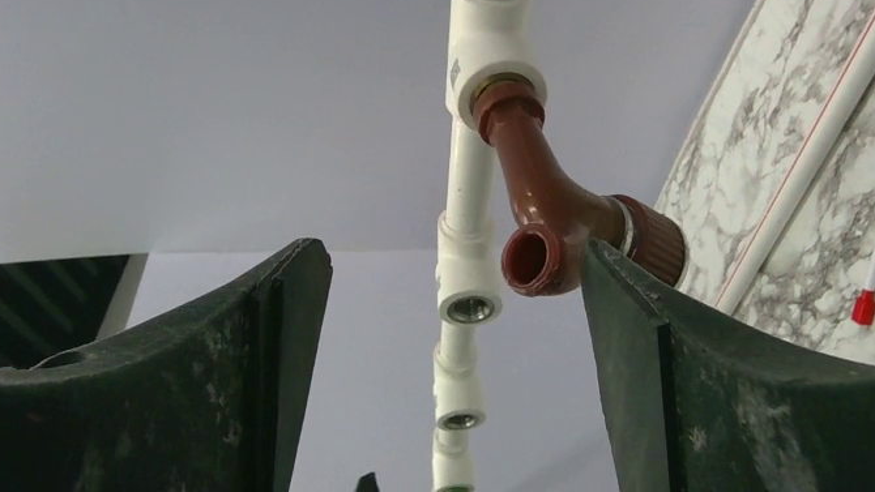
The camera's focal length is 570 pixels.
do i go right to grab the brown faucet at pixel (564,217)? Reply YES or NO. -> YES
